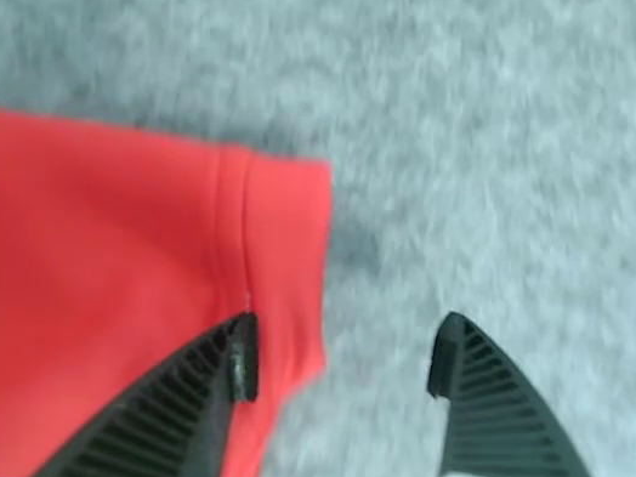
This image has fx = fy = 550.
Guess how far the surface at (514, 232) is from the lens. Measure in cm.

about 15.8 cm

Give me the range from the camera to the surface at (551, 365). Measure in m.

about 0.157 m

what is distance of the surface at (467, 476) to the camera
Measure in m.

about 0.081 m

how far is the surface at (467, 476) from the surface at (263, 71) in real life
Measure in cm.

about 11.7 cm

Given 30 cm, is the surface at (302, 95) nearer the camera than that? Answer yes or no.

yes

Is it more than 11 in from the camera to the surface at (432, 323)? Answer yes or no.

no

